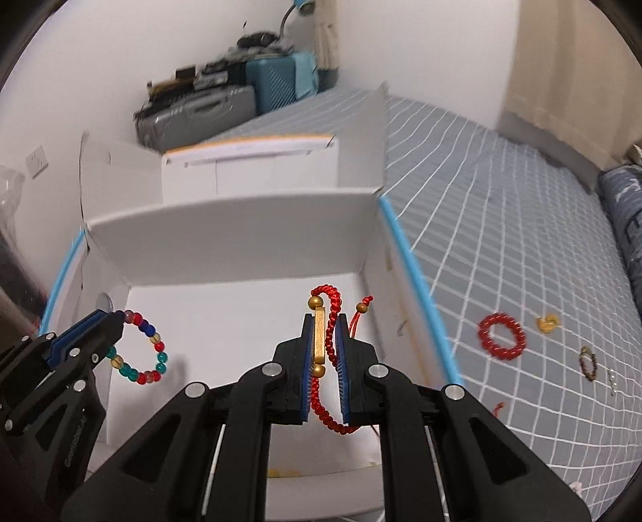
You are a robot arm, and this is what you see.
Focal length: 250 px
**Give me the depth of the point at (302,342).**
9.4cm.

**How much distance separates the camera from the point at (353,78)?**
101.8cm.

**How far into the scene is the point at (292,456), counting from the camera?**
16.8cm.

